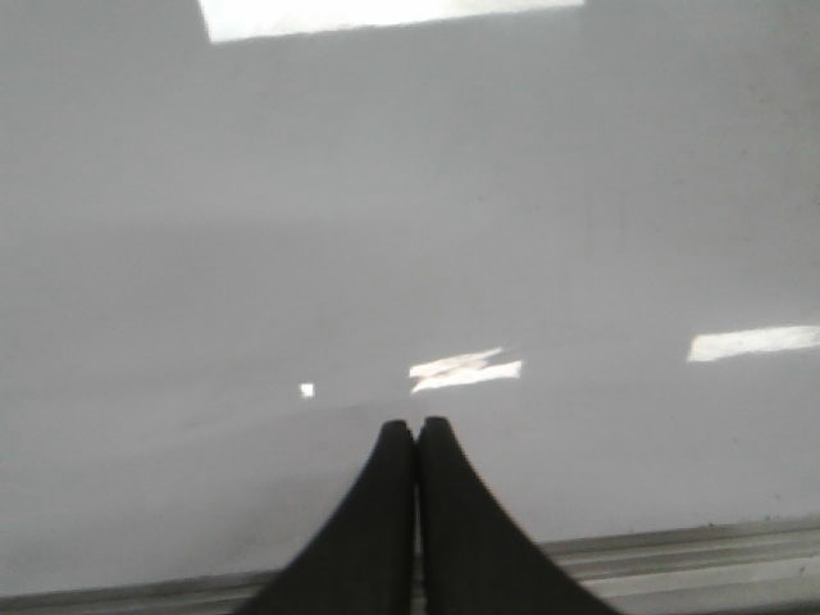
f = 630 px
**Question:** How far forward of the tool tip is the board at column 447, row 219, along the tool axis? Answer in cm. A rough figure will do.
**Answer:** 6cm

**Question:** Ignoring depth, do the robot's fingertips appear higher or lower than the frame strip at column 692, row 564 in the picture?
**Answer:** higher

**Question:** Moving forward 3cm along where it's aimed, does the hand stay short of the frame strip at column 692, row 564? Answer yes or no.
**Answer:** no

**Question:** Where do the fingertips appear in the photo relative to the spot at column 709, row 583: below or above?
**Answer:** above

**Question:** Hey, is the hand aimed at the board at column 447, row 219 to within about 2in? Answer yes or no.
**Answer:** yes

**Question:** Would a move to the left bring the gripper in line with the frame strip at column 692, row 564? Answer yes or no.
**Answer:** no

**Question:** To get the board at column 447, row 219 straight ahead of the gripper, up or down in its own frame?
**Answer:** up

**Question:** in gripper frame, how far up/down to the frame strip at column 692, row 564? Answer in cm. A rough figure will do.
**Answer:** down 4cm

